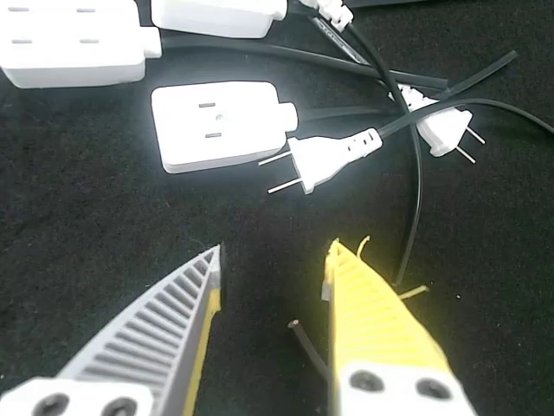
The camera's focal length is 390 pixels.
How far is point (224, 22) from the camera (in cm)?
16.2
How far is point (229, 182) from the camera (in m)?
0.169
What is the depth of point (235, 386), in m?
0.160
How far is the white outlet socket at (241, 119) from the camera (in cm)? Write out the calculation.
Real size: about 5.6 cm
Opposite edges: (156, 132), (296, 112)
Size in the image = sqrt((296 - 156)^2 + (132 - 112)^2) = 141 px
Distance = focal length * real size / size in the image = 390 * 5.6 / 141 = 15.5 cm
